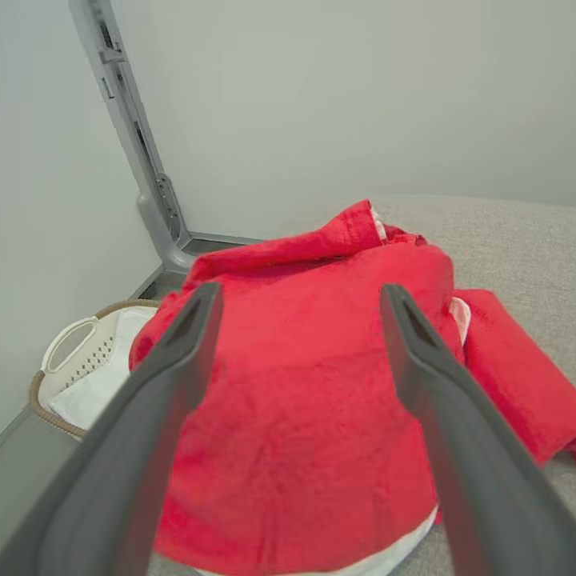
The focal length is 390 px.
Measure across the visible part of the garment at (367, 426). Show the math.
Actual span: about 18.2 cm
Endpoints: (300, 234), (406, 536)
Span in pixels = sqrt((406 - 300)^2 + (536 - 234)^2) = 320 px
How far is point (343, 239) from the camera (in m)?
0.254
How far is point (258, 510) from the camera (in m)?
0.168
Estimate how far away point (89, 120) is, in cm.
64.2
